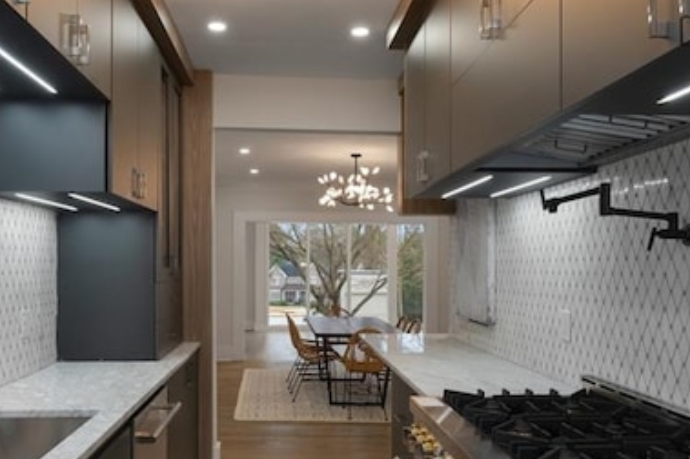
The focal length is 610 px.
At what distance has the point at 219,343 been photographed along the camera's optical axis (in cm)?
955

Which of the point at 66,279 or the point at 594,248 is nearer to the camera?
the point at 594,248

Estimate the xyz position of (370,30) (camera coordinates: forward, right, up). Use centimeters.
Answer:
(346, 13, 109)

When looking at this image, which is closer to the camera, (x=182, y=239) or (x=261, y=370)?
(x=182, y=239)

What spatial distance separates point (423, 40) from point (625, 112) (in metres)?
1.61

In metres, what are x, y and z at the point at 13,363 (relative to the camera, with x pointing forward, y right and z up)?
(2.43, -1.40, -0.56)

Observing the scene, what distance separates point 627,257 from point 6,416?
216 cm

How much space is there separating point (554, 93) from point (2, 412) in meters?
1.95

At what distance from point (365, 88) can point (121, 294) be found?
7.50 feet

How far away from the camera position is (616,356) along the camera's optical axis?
2.17 metres

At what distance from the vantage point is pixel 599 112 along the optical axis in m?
1.49

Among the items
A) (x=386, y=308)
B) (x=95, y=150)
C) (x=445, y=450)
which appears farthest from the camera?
(x=386, y=308)

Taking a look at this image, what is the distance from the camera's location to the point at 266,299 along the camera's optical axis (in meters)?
12.0

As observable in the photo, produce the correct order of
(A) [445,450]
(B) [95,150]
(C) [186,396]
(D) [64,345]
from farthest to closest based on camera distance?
(C) [186,396], (D) [64,345], (B) [95,150], (A) [445,450]

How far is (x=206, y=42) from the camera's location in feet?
11.9

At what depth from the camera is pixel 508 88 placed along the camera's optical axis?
1.84 m

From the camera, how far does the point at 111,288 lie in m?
3.02

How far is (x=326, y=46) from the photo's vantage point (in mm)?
3686

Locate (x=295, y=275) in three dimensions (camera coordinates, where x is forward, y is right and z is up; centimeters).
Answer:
(1224, -102, -95)

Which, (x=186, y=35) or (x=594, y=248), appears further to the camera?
(x=186, y=35)

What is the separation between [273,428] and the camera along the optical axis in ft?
17.2

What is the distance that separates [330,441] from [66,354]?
256 cm

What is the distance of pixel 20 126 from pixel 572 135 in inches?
77.8
